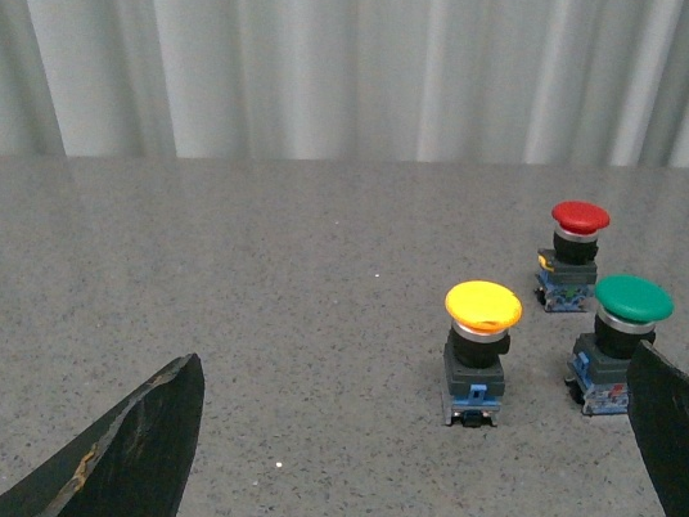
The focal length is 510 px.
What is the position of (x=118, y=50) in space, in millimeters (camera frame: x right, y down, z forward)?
(-286, -264, 656)

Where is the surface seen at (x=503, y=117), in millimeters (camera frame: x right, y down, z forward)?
(206, -182, 657)

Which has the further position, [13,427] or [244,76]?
[244,76]

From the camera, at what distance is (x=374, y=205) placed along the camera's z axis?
21.57 inches

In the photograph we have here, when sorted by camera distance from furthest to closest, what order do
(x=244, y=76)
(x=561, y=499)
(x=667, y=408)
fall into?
(x=244, y=76), (x=561, y=499), (x=667, y=408)

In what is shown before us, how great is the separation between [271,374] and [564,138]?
53.5 cm

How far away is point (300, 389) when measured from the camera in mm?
311

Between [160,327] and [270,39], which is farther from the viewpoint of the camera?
[270,39]

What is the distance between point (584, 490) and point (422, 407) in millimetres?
93

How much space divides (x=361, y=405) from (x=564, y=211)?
0.635ft

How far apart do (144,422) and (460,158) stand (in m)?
0.652

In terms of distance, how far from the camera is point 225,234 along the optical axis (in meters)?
0.491

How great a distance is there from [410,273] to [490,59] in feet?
1.146

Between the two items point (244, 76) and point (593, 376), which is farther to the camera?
point (244, 76)

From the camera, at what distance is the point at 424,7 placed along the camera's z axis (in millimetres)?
586

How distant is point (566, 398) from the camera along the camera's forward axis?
0.992 ft

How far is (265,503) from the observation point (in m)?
0.244

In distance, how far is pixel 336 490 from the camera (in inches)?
9.84

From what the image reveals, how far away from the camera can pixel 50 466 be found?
6.9cm

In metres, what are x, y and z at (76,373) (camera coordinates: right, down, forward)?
(-0.168, 0.072, 0.324)

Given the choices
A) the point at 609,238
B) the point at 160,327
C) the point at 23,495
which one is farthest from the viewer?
the point at 609,238

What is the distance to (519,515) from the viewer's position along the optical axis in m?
0.237

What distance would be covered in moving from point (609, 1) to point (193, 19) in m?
0.494
